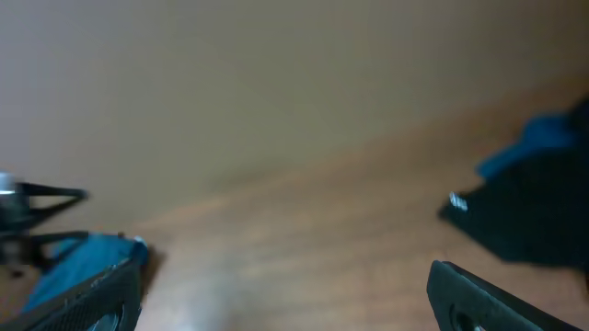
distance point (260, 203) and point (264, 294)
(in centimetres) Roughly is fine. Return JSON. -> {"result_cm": 22}
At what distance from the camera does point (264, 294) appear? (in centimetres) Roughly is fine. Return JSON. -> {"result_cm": 49}
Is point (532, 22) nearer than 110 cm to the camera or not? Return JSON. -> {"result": true}
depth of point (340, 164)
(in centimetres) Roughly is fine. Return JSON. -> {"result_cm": 64}
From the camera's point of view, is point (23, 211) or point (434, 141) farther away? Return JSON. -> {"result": "point (434, 141)"}
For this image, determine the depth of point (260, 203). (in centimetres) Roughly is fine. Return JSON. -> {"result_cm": 67}
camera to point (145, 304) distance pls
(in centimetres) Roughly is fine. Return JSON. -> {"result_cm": 60}
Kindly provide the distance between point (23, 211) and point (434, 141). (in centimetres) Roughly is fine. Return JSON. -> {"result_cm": 64}
